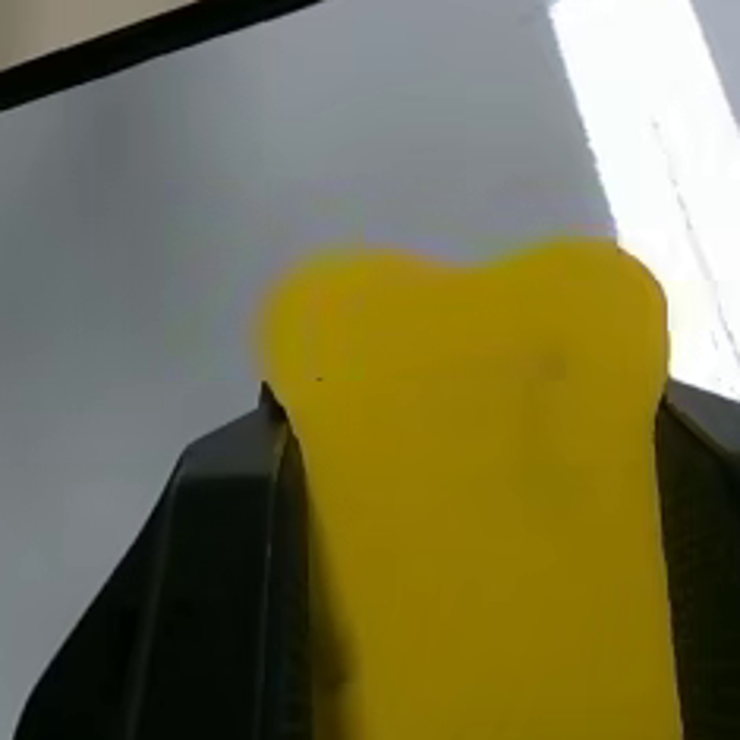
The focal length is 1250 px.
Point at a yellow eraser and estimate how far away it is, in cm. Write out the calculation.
Location: (473, 612)
Endpoints: (336, 682), (671, 646)
Size in the image = sqrt((671 - 336)**2 + (682 - 646)**2) = 337 px
Actual size ~ 2.4 cm
Depth = focal length * actual size / size in the image = 1250 * 2.4 / 337 = 8.9 cm
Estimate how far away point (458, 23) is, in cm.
12.3
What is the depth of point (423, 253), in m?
0.113
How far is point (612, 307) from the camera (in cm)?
9.8
